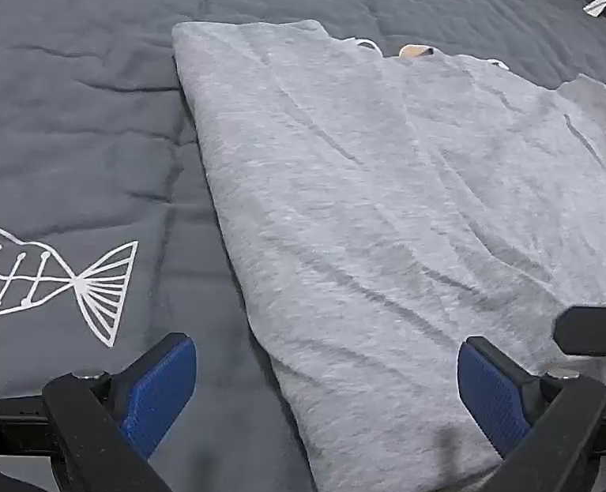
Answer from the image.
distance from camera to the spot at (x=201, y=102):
33cm
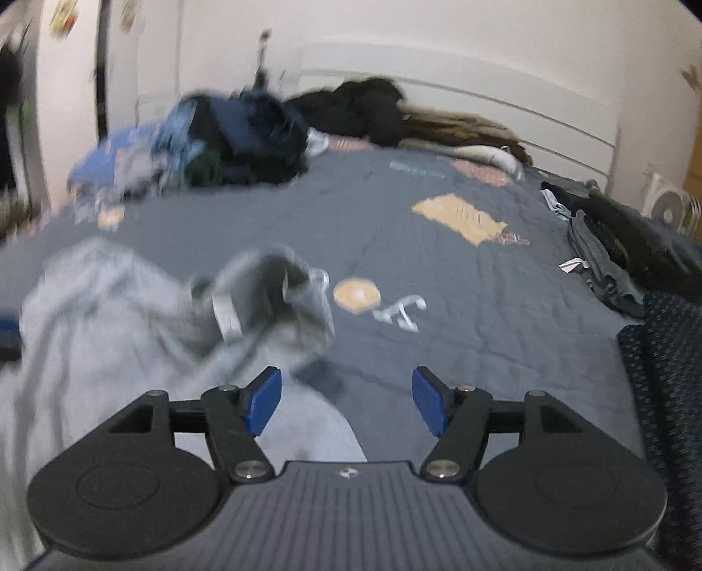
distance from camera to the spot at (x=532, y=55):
105cm
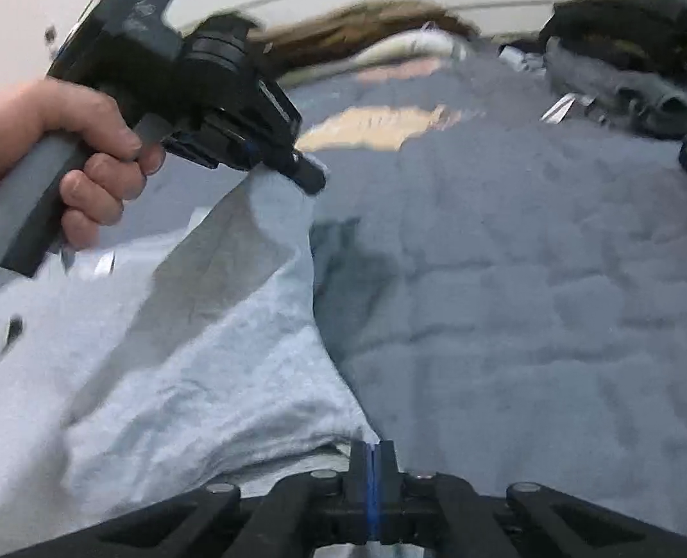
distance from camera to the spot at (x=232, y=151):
26cm
